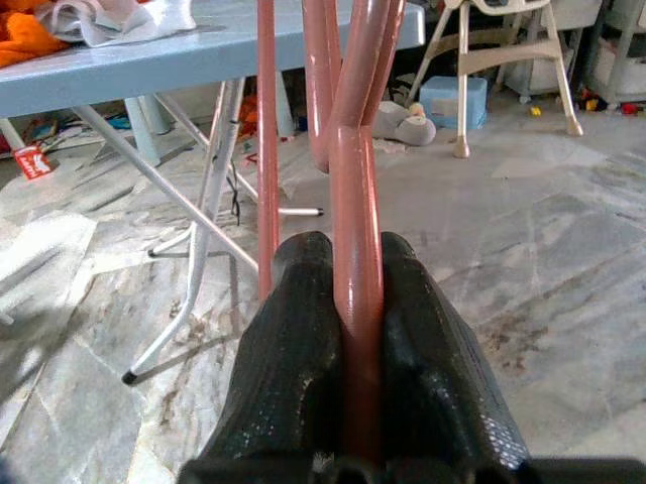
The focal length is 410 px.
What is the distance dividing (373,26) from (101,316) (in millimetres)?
1324

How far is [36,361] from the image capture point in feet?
3.55

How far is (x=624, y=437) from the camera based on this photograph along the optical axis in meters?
0.78

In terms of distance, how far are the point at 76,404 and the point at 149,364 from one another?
0.592 feet

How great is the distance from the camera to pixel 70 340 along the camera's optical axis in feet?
3.69

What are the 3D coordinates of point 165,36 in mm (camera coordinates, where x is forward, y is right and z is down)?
(520, -200, -257)

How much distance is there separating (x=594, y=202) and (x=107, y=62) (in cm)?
146.3

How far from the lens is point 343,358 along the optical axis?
6.4cm

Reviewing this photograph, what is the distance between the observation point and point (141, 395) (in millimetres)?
965

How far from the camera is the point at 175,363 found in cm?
102.9

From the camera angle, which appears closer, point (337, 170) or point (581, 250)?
point (337, 170)

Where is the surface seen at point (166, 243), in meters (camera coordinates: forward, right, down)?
(1.336, -0.510, 0.017)

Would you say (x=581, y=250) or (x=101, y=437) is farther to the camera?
(x=581, y=250)

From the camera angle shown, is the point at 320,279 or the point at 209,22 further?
the point at 209,22

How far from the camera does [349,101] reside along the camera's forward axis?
71 millimetres

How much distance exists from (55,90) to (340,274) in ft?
1.74

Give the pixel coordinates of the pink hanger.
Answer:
(352,303)

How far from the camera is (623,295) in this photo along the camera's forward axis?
104.3 cm
